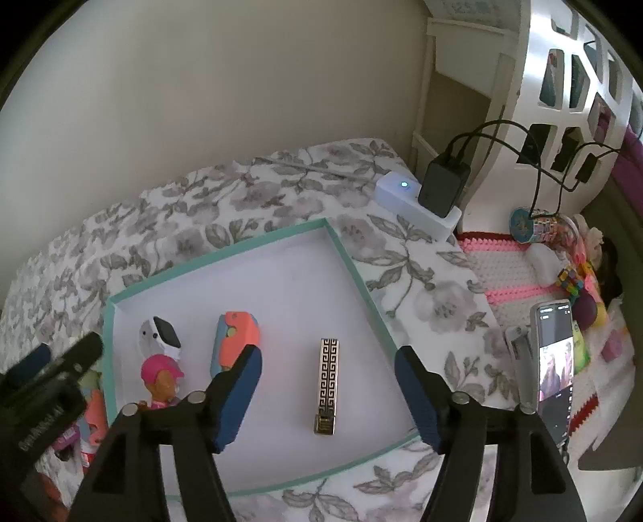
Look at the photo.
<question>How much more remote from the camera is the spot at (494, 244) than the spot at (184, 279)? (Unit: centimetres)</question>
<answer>4.5 cm</answer>
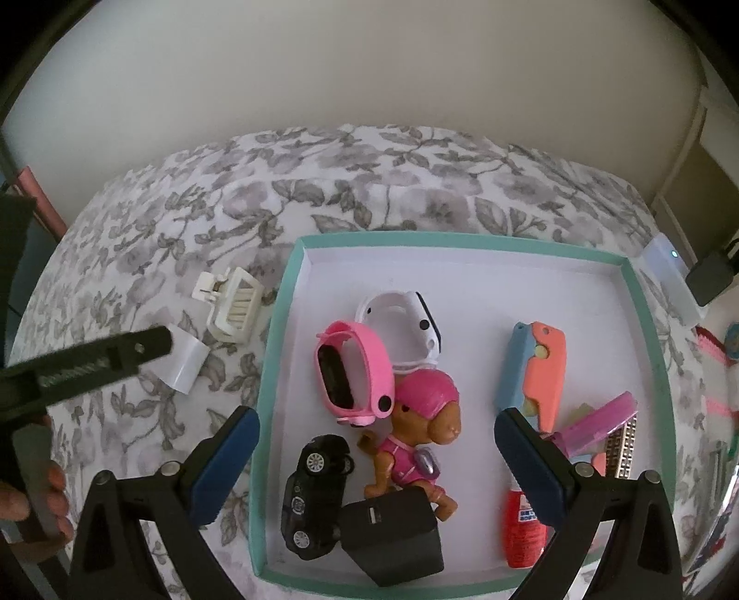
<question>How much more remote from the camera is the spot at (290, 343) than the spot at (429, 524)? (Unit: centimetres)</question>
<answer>9.4 cm</answer>
